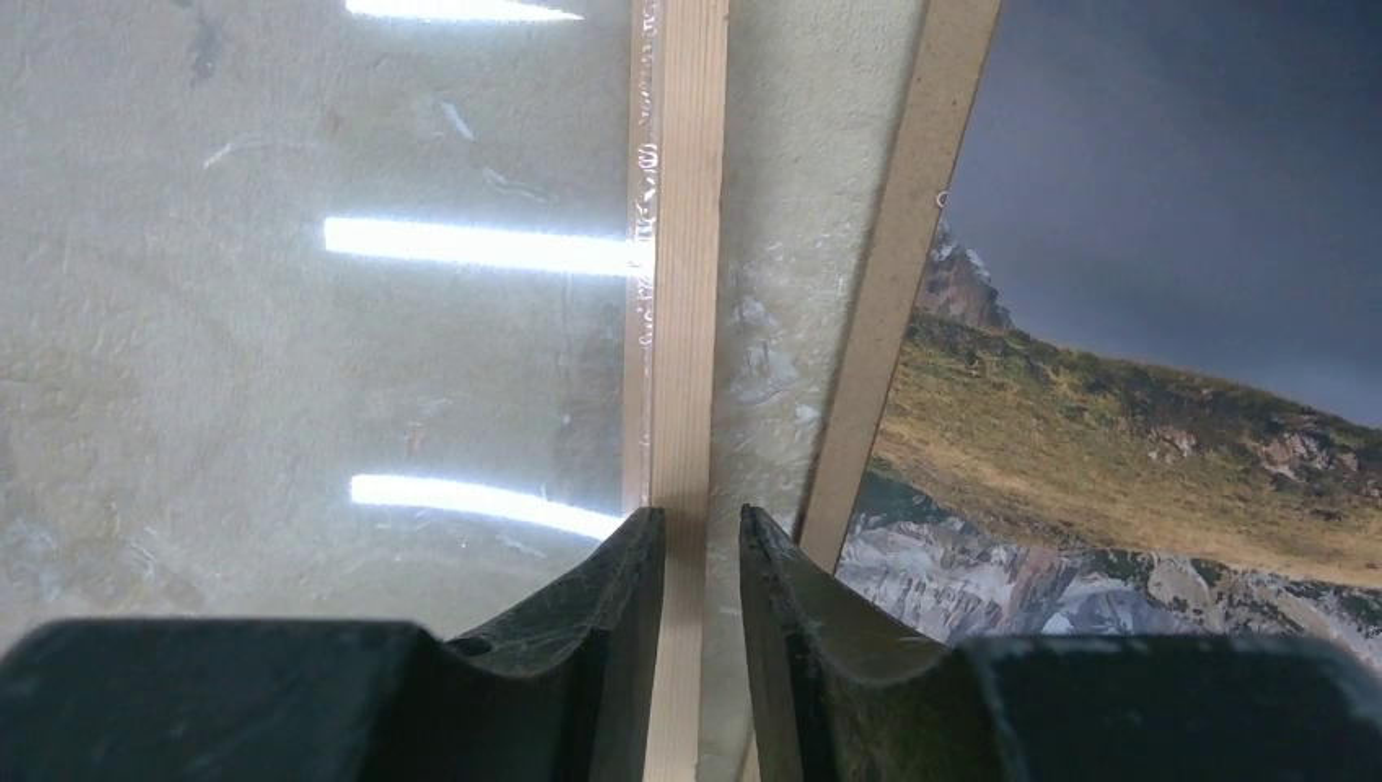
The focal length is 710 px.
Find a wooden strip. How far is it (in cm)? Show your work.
Position in the image: (678, 235)
Edge pixels: (651, 389), (712, 391)
Apparent span = √((712 - 651)² + (391 - 389)²) = 61 px
Real span ≈ 1.3 cm
Depth = focal length × real span / apparent span = 710 × 1.3 / 61 = 15.1 cm
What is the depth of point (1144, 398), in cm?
17.7
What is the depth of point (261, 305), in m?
0.156
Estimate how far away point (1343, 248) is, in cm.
17.2
